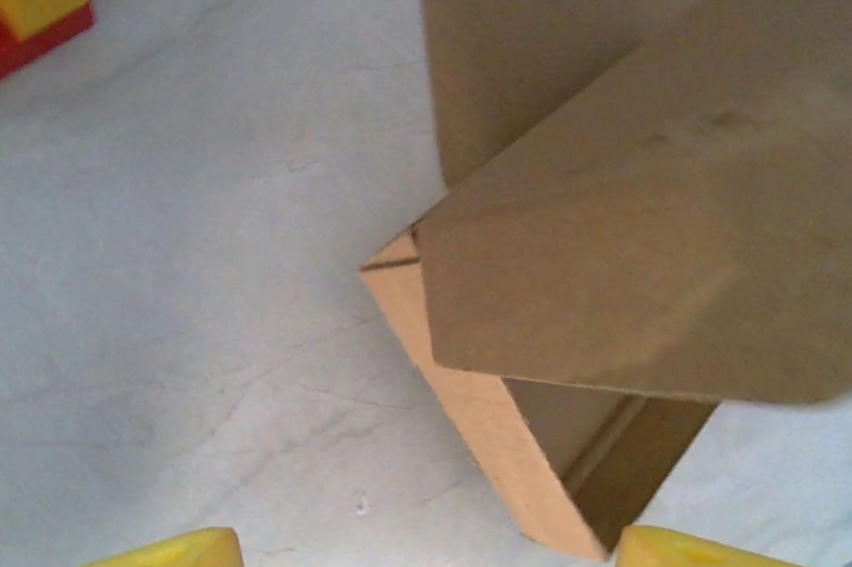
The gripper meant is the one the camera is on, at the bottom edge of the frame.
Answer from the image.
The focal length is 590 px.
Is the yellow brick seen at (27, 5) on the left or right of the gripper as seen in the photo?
left
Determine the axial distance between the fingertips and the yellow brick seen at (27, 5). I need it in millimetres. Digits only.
166
